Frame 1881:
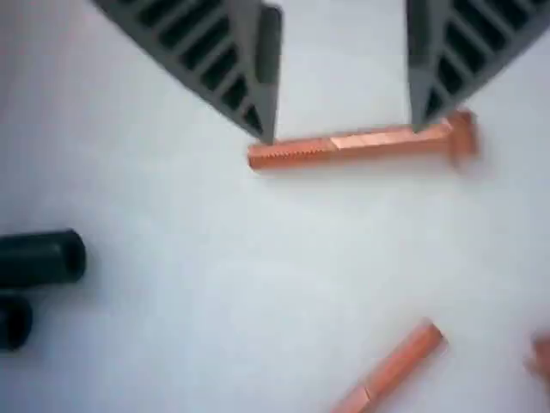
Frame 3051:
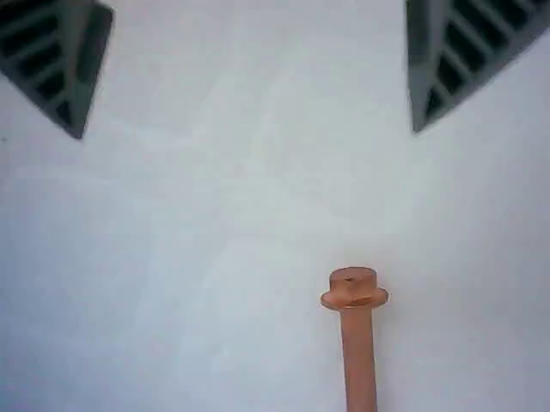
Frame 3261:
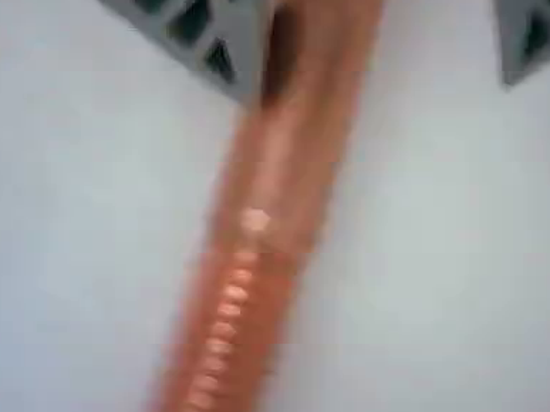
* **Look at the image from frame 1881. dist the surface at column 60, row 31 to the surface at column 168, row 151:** 4.8 inches
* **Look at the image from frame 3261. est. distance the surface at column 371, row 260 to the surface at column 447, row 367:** 1.4 inches
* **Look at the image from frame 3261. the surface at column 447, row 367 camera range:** 6.9 inches
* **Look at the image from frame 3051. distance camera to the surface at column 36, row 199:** 11.8 inches
